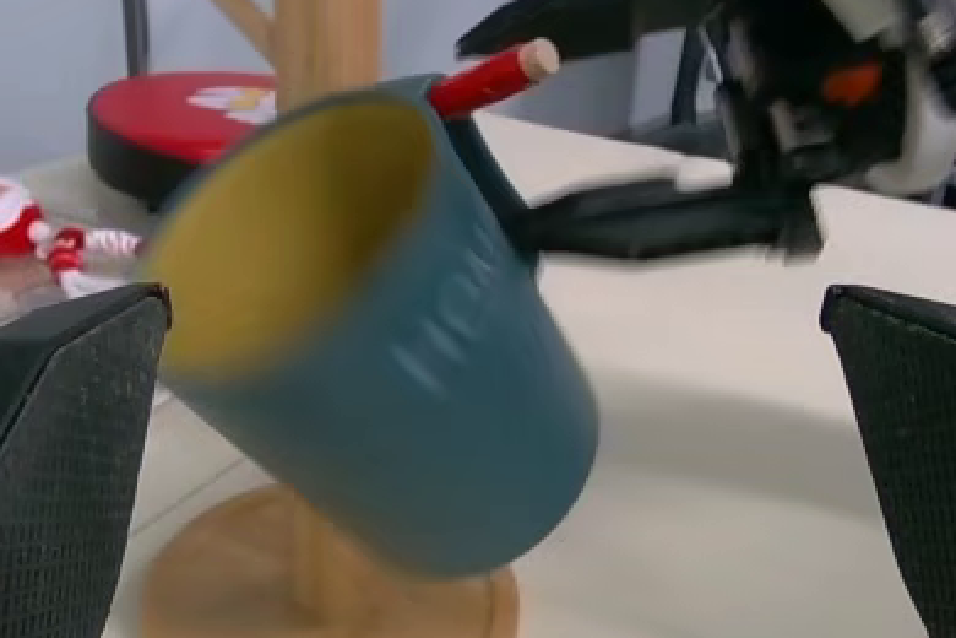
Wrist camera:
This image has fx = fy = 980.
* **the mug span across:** 8.4 centimeters
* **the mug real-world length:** 12.4 centimeters
